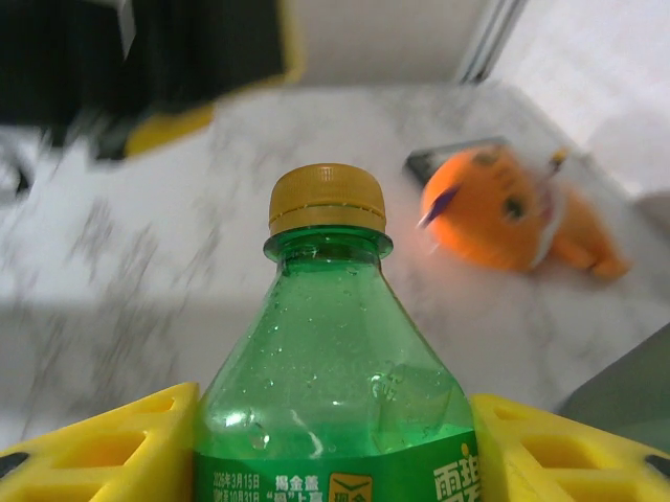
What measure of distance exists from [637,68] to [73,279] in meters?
0.632

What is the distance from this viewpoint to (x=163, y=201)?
14.77 inches

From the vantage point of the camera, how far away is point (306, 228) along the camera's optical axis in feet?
0.302

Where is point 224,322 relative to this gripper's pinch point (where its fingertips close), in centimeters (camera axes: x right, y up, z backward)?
(-8.4, -1.6, -21.9)

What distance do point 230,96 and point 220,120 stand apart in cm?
34.4

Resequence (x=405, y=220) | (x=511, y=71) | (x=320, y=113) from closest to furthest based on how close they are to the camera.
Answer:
(x=405, y=220), (x=320, y=113), (x=511, y=71)

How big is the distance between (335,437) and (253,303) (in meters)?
0.269

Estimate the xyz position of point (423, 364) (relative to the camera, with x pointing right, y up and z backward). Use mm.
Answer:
(17, -22, -81)

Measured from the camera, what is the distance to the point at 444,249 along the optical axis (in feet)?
1.319

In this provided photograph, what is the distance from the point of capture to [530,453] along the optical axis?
66mm

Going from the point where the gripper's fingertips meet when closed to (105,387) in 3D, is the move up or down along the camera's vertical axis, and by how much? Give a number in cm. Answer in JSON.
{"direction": "down", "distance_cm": 5.1}

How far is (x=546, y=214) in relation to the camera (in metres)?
0.347

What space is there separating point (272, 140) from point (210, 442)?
1.383ft

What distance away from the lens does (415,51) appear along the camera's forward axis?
645 millimetres

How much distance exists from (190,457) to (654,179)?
1.954ft

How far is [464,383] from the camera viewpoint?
0.317 metres

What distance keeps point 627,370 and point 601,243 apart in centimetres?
18.5

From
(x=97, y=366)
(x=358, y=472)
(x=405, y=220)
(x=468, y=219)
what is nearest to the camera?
(x=358, y=472)

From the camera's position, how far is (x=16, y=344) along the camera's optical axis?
10.77 inches

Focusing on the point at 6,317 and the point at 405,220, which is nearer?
the point at 6,317

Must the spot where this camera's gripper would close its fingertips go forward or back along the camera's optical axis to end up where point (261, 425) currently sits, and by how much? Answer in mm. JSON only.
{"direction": "back", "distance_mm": 24}

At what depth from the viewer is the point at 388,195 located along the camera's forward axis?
0.437 meters

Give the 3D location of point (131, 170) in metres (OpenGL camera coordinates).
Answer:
(-0.194, 0.080, -0.391)

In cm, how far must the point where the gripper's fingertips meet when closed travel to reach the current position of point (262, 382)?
2.6

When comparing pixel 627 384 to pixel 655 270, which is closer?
pixel 627 384

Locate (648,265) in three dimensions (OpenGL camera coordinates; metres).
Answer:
(0.341, -0.012, -0.444)

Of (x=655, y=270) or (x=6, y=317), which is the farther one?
(x=655, y=270)
